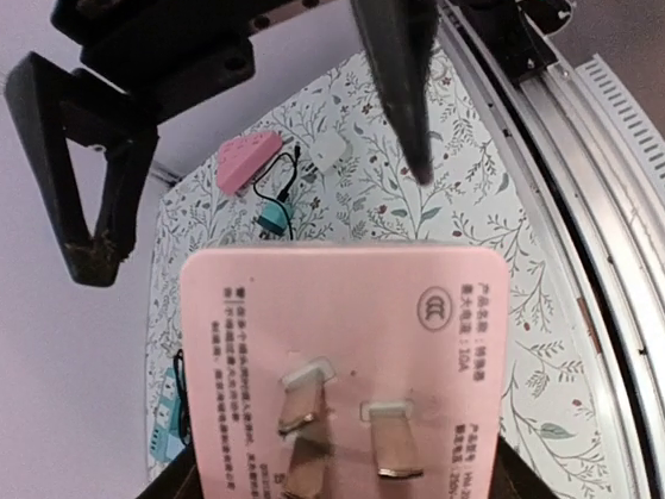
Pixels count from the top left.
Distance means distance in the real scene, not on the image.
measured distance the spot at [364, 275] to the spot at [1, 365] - 70 centimetres
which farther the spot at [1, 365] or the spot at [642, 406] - The spot at [1, 365]
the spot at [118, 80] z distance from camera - 13 centimetres
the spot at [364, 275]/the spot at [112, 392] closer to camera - The spot at [364, 275]
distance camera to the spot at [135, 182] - 14 centimetres
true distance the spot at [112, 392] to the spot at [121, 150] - 66 centimetres
